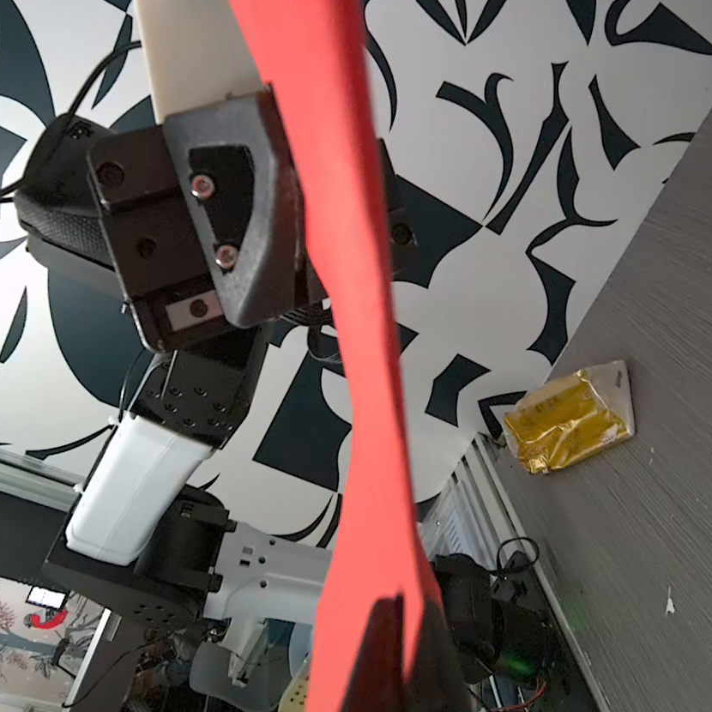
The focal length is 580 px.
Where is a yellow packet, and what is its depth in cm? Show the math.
Pixel: (570, 419)
Endpoints: (509, 446), (629, 392)
Size in the image = √((629 − 509)² + (446 − 392)²) = 132 px
Physical size ≈ 15.9 cm
Depth = focal length × physical size / size in the image = 580 × 15.9 / 132 = 69.9 cm
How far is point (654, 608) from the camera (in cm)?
50.5
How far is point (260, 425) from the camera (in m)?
0.810
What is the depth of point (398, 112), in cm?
68.9
